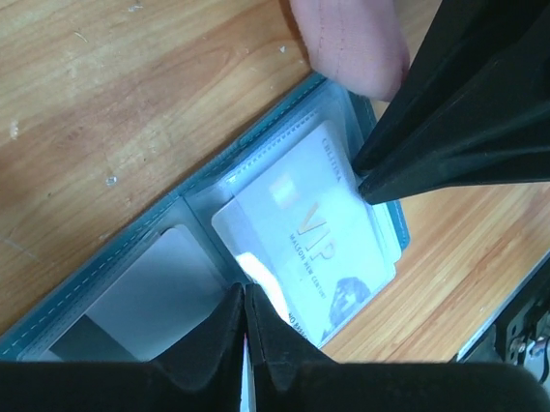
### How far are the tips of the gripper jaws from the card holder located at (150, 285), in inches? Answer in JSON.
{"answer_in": 1.4}

